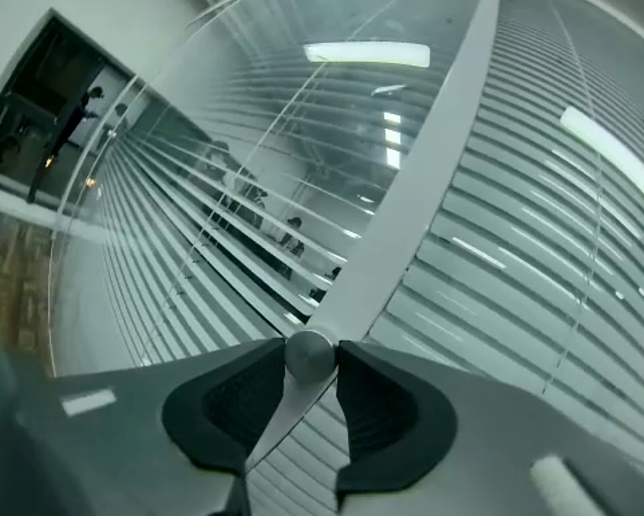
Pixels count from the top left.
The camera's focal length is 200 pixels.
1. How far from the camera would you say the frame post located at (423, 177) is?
Its depth is about 11.3 centimeters.
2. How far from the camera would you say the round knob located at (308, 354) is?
Its depth is about 10.4 centimeters.
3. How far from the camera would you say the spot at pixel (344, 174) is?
Its depth is about 17.0 centimeters.
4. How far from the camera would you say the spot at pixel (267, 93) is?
Its depth is about 23.4 centimeters.
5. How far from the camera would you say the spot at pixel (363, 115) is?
Its depth is about 17.5 centimeters.
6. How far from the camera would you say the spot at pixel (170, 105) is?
Its depth is about 34.4 centimeters.
